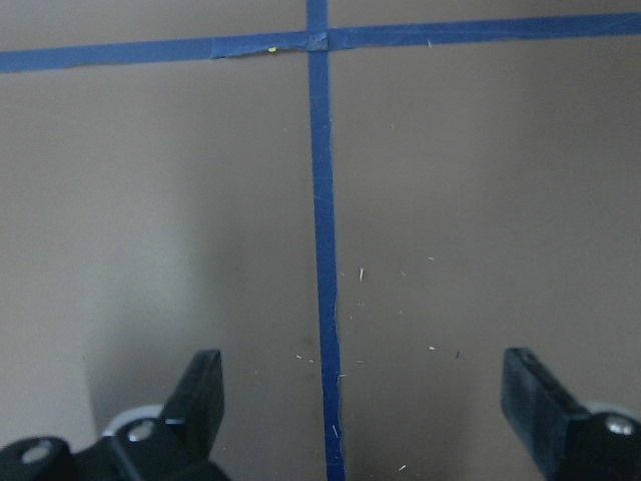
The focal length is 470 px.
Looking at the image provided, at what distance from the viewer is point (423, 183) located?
0.23 meters

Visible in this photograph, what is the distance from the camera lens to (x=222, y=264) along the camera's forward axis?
0.775 ft

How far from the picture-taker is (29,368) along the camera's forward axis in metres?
0.25

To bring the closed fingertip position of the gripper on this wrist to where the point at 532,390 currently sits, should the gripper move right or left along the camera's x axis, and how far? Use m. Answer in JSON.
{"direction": "right", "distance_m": 0.041}

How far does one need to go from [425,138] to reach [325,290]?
0.09 meters

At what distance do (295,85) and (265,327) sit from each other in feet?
0.40

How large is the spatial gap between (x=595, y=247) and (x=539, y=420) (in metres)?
0.15

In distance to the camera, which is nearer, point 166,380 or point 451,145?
point 451,145

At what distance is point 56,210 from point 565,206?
252mm

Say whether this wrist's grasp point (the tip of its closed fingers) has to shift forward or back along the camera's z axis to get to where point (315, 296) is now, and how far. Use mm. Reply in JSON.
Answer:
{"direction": "forward", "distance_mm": 78}

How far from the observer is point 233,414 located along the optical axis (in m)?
0.25

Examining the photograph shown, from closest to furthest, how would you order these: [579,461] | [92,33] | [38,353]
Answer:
[579,461] → [92,33] → [38,353]

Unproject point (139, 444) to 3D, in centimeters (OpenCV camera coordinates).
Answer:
(-3.8, 4.1, 9.4)

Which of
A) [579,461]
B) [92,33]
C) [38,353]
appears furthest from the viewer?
[38,353]

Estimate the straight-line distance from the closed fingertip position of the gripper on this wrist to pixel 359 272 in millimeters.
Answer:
79

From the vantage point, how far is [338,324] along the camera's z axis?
0.786ft

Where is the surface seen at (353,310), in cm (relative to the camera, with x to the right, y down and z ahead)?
(1.2, 3.6, 23.8)

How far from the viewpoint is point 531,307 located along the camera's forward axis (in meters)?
0.24

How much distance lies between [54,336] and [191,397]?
0.555 ft

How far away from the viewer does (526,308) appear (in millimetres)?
236

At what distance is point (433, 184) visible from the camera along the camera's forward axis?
0.23 meters

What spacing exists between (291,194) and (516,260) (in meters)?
0.12

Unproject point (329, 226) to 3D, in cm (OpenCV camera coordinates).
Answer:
(0.0, -0.6, 23.2)

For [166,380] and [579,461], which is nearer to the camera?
[579,461]

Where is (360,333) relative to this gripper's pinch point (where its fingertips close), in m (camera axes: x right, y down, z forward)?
(0.005, 0.010, 0.081)

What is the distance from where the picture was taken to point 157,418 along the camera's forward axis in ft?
0.35
